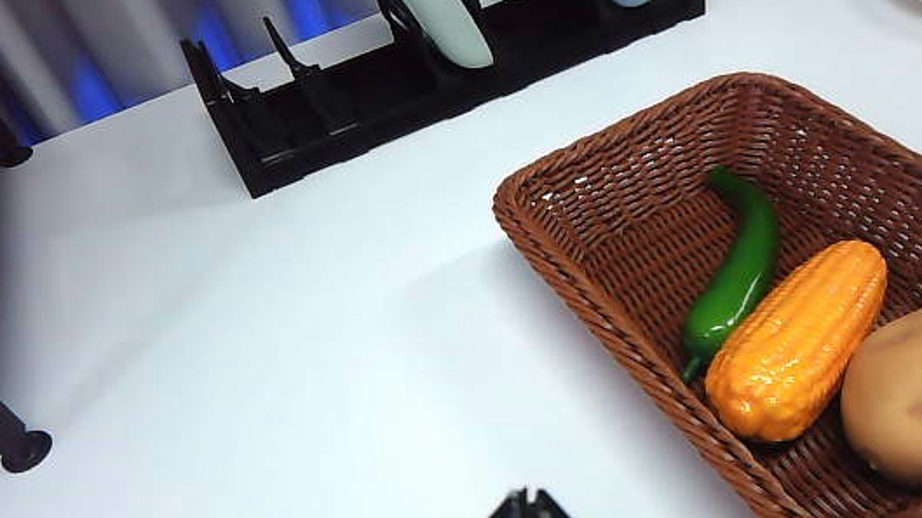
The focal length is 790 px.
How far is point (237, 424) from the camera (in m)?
0.444
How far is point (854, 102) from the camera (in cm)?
55.4
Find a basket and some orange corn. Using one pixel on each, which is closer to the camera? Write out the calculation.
Basket: at (614, 217), depth ≈ 47.8 cm
Orange corn: at (778, 372), depth ≈ 33.4 cm
Comparison: 33.4 < 47.8
Closer to the camera: orange corn
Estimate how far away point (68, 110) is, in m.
0.708
